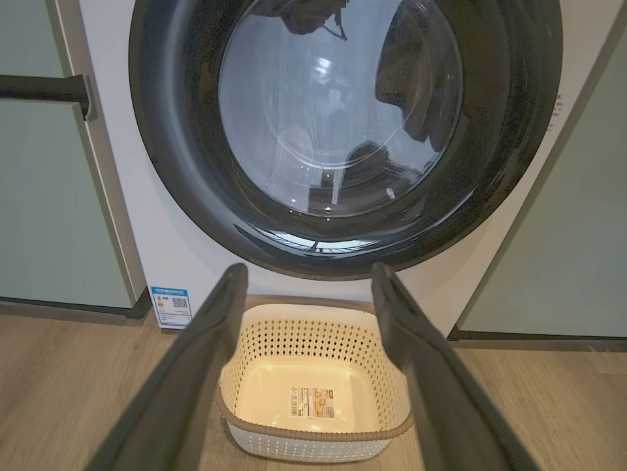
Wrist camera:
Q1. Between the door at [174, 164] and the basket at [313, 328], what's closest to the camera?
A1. The door

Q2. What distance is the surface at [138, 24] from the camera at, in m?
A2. About 0.304 m

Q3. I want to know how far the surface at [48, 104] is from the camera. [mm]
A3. About 379 mm

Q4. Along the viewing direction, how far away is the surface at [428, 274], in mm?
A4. About 546 mm

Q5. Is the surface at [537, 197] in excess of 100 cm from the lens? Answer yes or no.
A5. No

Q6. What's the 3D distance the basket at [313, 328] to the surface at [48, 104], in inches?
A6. About 20.6 in

